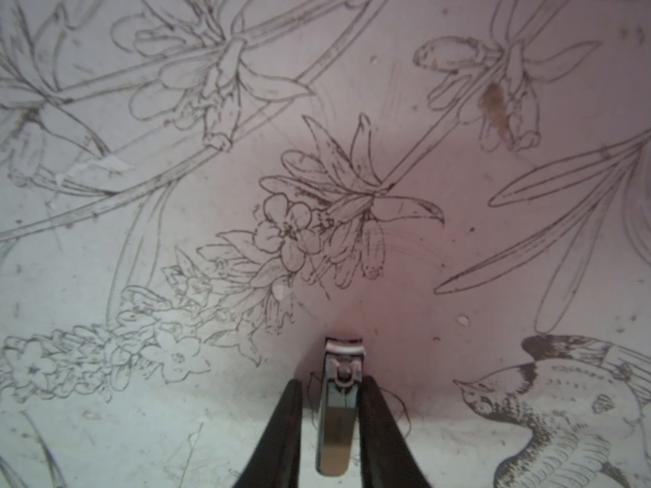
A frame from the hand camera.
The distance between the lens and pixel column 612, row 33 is 6.7 centimeters.
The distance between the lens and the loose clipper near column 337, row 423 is 9.1 centimeters.
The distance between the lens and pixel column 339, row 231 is 8.2 centimeters.
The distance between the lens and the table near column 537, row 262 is 8.3 centimeters.
